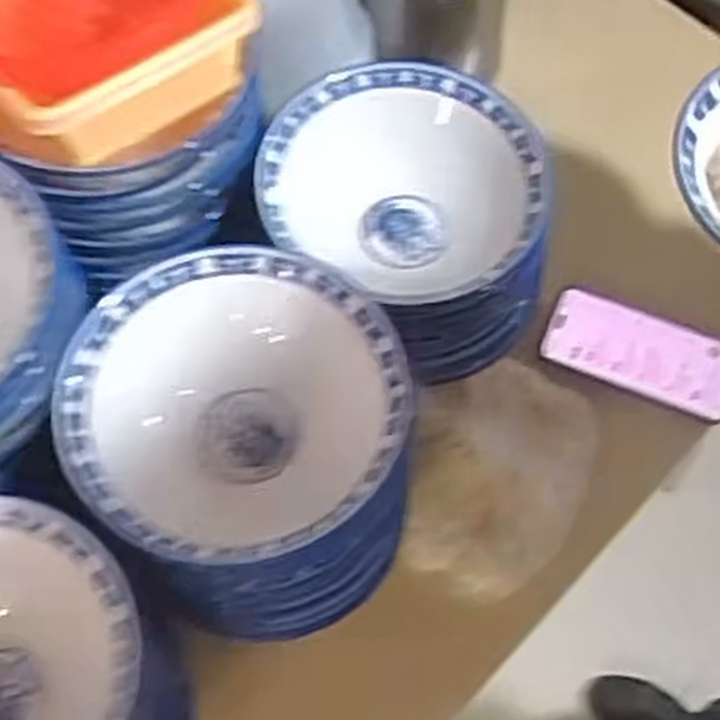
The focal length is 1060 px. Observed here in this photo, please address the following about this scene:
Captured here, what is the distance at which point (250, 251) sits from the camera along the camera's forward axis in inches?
25.98

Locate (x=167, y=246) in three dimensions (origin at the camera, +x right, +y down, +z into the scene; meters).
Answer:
(-0.135, -0.080, 0.762)

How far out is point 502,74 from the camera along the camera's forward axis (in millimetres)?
1060

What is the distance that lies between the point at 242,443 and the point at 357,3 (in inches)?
17.83

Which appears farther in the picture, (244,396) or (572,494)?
(572,494)

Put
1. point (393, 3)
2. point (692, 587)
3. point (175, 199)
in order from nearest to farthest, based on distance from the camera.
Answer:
point (175, 199)
point (393, 3)
point (692, 587)

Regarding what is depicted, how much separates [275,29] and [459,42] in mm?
179

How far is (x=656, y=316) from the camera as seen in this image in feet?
2.99

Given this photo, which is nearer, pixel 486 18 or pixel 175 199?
pixel 175 199

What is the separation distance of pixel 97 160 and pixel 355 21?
35.5 centimetres

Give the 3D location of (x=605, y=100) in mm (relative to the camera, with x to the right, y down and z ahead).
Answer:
(241, -253, 1040)

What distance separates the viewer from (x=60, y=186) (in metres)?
0.68

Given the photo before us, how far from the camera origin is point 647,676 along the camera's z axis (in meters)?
1.49

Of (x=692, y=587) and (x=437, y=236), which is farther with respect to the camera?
(x=692, y=587)

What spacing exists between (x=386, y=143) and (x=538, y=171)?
0.12 metres

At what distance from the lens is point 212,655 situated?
742 mm

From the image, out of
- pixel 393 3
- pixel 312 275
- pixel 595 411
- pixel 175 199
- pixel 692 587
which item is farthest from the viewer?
pixel 692 587

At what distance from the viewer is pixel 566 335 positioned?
89.7 cm

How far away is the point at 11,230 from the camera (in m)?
0.66

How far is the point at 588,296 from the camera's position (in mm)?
920

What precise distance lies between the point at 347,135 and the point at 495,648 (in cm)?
39.2

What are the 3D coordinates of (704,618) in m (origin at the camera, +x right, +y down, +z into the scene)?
(0.488, 0.366, 1.457)

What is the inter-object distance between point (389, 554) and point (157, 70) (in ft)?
1.17
